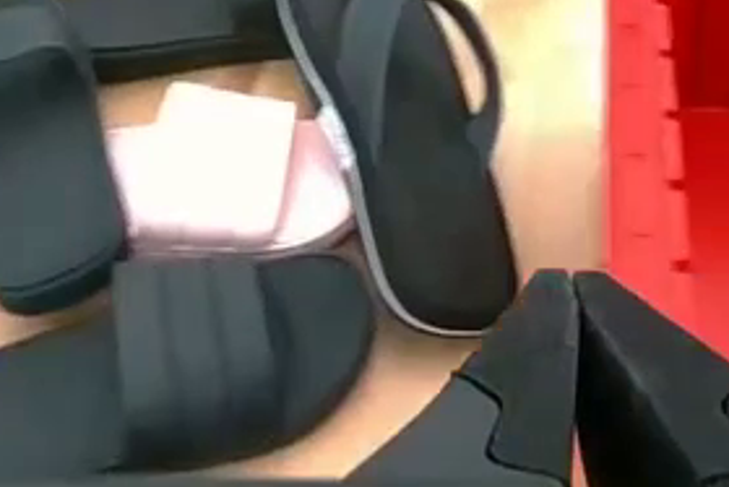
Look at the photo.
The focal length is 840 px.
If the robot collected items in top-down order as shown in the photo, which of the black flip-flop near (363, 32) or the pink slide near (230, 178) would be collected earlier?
the black flip-flop
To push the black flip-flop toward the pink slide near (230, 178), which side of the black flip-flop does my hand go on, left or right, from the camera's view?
right
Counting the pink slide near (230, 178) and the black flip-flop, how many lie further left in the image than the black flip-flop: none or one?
one
